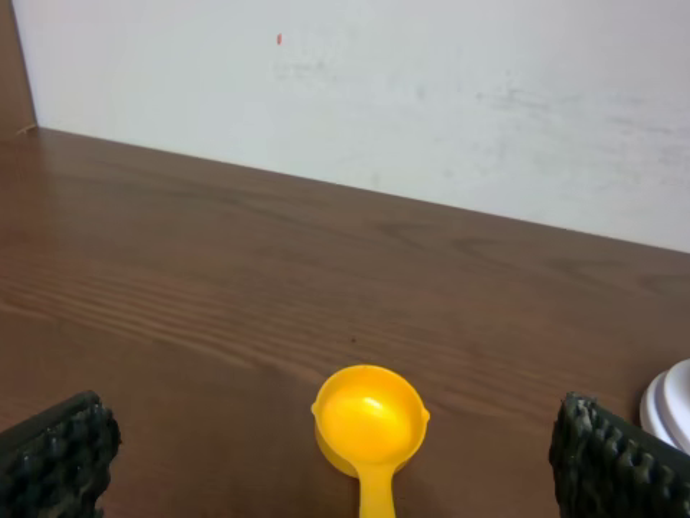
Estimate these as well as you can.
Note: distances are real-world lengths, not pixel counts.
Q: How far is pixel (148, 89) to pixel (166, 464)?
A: Around 51 cm, point to point.
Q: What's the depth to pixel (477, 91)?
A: The depth is 54 cm.
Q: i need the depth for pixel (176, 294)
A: About 38 cm from the camera.
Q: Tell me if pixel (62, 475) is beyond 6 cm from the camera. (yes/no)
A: yes
